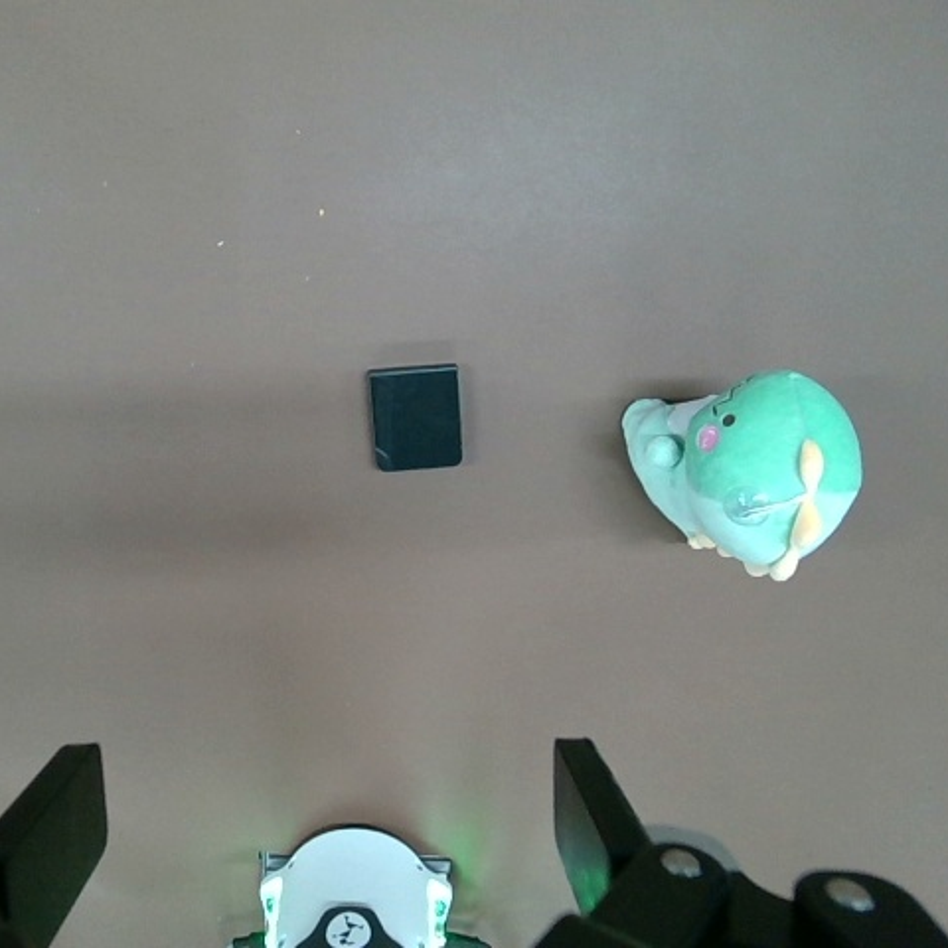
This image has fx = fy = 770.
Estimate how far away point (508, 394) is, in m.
0.625
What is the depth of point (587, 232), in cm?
58.9
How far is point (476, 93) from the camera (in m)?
0.564
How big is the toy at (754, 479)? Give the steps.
Physical size ≈ 14.9 cm
Endpoints: (655, 502), (859, 457)
Size in pixels = √((859 − 655)² + (502 − 457)²) = 209 px
